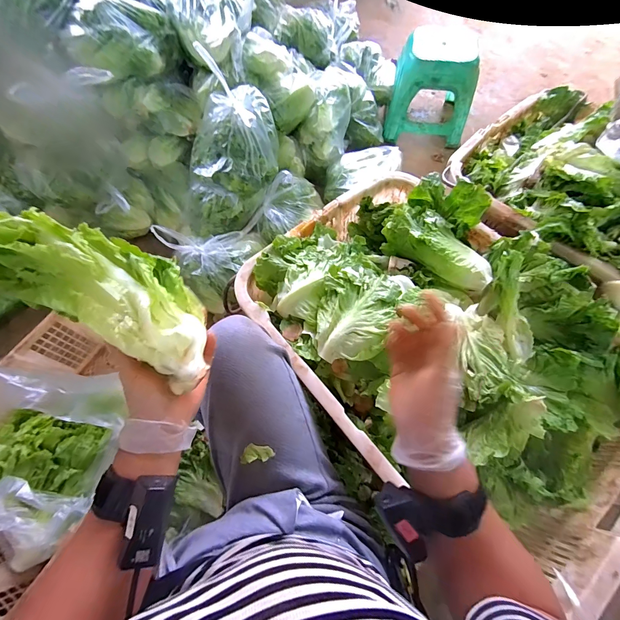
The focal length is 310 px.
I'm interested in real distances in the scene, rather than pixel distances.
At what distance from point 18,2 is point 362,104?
0.97 metres

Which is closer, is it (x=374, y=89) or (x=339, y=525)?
(x=339, y=525)

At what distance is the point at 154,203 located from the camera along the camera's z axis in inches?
40.15

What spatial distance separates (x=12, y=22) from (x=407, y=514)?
132.0 cm

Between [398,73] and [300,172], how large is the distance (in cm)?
52.8

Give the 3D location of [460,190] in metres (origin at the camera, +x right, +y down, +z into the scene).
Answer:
(0.294, -0.234, 0.604)

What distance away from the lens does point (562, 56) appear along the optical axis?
4.589 ft

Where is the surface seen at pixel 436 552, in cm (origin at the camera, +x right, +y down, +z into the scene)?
(13.2, 25.4, 32.3)

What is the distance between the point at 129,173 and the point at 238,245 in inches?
16.46

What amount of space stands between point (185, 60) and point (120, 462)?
121.7 cm

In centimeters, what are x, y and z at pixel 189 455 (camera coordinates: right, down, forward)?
(-29.3, 35.3, 75.3)

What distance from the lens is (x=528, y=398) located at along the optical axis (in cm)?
45.4

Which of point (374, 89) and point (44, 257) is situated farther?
point (374, 89)

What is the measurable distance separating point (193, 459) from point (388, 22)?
7.080 feet

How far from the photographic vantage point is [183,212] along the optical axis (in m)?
0.95

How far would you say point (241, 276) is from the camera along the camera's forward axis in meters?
0.57

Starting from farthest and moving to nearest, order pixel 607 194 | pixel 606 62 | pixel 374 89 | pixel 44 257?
pixel 606 62
pixel 374 89
pixel 607 194
pixel 44 257

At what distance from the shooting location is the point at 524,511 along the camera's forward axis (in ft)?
1.53

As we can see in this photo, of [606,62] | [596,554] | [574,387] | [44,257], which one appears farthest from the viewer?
[606,62]

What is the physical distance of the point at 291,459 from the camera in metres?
0.43

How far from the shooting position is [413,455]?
11.72 inches

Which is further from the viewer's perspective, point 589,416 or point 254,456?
point 589,416

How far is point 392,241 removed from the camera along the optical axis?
626 mm
